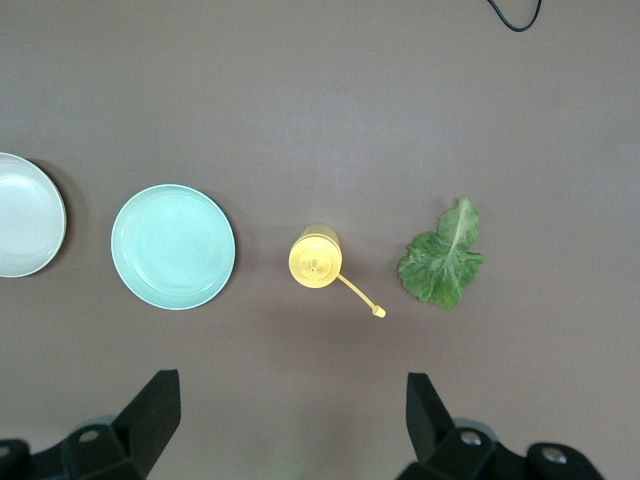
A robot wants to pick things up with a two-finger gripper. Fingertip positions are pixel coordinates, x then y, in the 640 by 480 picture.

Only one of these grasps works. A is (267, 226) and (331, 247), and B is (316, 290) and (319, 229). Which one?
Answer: B

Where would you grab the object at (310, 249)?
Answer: [[283, 248], [347, 271]]

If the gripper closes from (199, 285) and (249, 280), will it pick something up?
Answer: No

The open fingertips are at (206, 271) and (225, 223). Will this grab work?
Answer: No

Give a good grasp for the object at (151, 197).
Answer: [[189, 245], [242, 250]]

